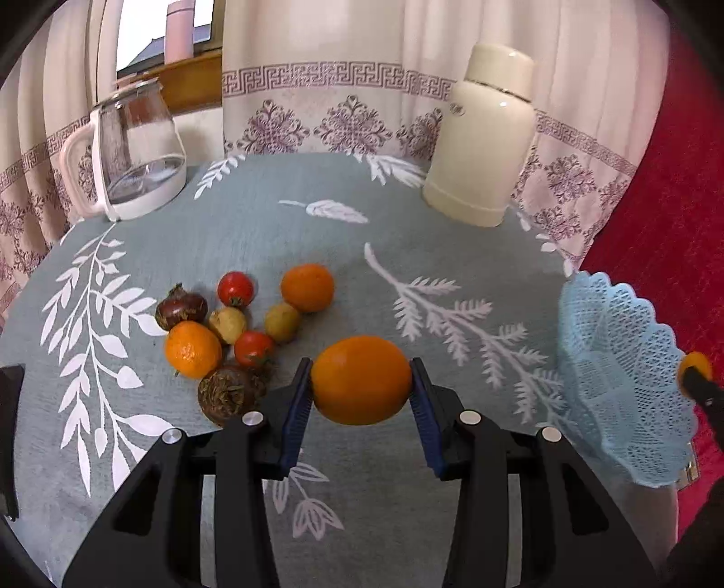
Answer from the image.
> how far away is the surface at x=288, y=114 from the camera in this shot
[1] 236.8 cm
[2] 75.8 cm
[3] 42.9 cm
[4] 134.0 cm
3
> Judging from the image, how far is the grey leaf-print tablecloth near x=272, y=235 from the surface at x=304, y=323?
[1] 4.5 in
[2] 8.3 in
1
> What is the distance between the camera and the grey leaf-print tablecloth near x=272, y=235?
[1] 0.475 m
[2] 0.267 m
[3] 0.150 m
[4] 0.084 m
2
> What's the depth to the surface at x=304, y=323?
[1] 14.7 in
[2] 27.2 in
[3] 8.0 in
3
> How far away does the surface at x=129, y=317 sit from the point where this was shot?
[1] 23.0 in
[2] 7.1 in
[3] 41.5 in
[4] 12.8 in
2
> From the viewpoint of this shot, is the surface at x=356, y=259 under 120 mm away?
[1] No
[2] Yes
1
